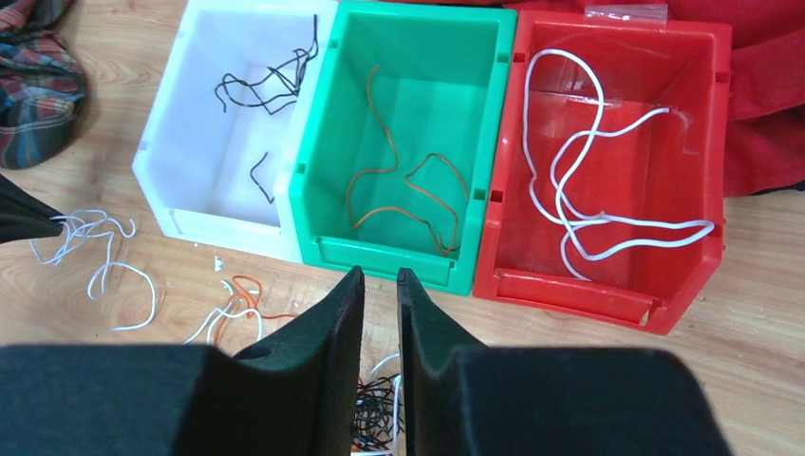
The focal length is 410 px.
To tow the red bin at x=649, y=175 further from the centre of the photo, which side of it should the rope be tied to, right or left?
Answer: right
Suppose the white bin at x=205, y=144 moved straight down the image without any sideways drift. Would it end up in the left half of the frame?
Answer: yes
